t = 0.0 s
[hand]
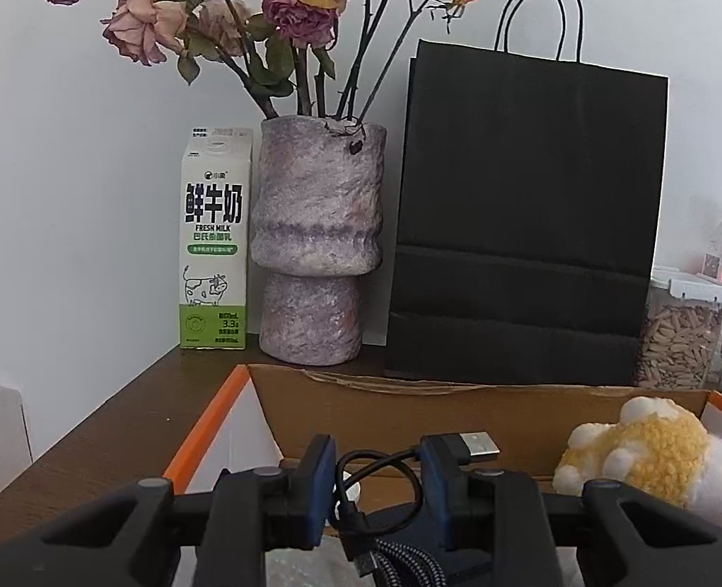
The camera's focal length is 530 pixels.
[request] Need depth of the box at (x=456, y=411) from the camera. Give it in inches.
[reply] 13 inches
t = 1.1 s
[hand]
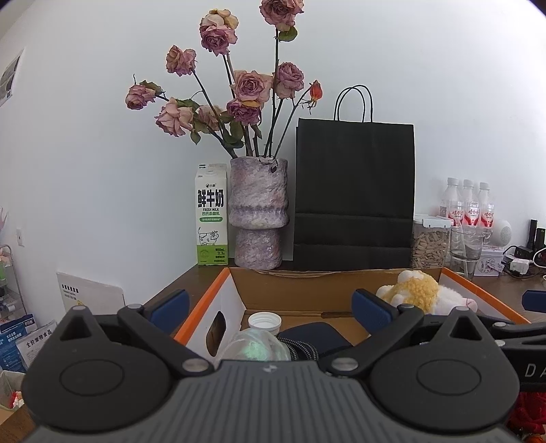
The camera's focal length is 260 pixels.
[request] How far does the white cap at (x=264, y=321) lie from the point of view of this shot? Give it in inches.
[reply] 12 inches
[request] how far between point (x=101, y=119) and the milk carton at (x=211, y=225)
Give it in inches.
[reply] 23 inches
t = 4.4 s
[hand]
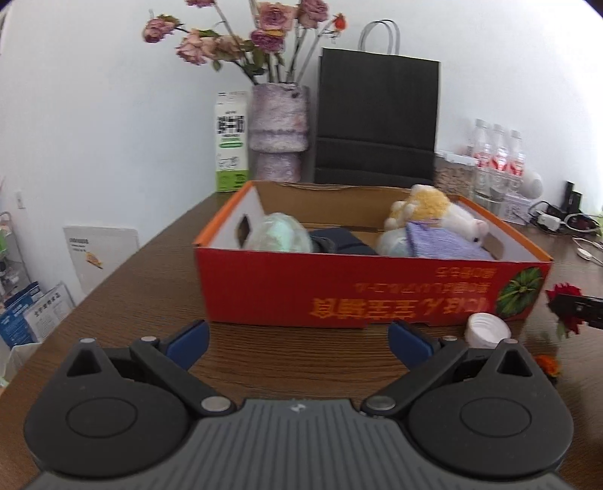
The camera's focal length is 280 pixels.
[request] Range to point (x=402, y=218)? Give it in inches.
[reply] 13 inches
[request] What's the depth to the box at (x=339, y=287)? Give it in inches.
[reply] 8 inches
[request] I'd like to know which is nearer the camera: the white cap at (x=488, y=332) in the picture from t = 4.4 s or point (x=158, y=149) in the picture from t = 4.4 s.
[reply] The white cap at (x=488, y=332) in the picture from t = 4.4 s
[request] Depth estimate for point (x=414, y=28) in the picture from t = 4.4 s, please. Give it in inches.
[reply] 19 inches
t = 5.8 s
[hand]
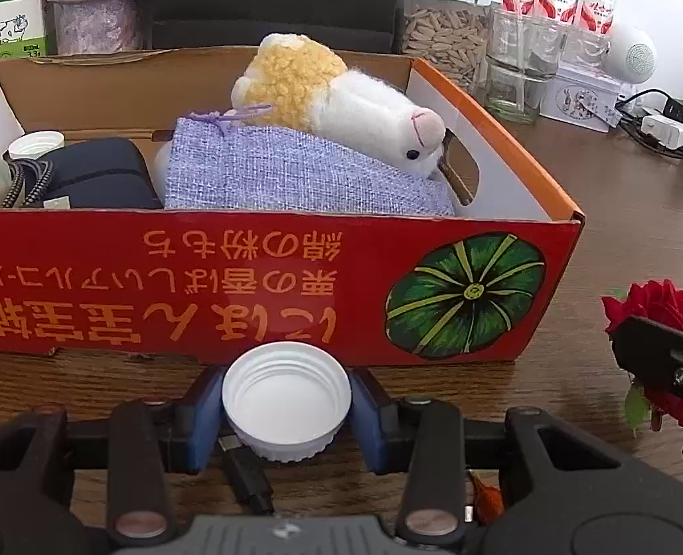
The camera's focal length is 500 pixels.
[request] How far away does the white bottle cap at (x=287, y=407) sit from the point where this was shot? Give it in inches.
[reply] 5 inches
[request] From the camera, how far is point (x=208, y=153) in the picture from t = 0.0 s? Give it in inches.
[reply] 20 inches
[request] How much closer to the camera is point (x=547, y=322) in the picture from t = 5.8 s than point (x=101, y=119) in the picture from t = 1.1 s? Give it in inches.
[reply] 17 inches
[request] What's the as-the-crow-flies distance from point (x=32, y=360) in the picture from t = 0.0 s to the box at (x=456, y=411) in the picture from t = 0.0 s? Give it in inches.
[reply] 27 inches
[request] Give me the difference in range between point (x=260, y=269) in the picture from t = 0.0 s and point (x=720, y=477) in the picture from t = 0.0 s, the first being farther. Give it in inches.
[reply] 13 inches
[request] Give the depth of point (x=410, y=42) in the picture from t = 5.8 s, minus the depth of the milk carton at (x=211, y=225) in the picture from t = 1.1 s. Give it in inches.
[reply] -3 inches
